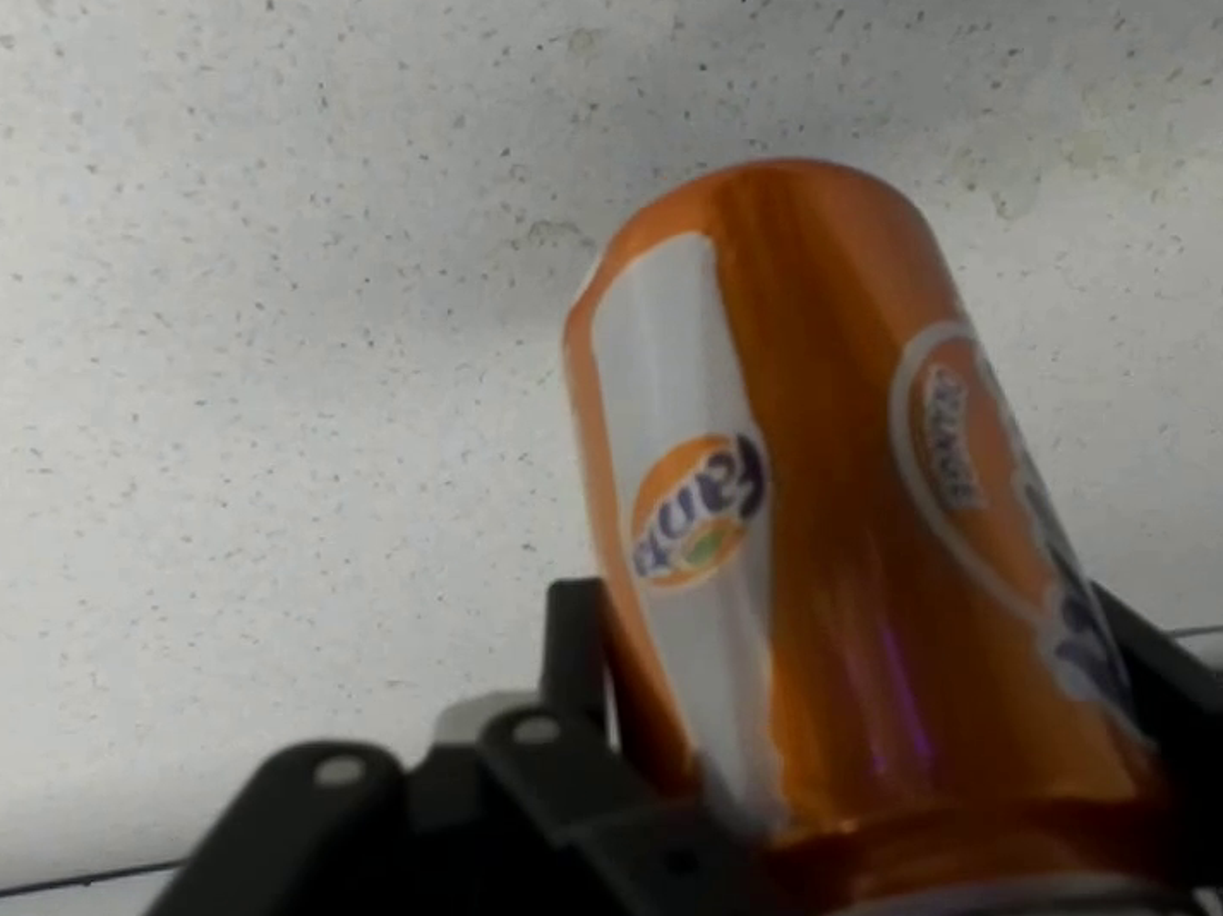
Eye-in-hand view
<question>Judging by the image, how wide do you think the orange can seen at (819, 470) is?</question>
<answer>54 millimeters.</answer>
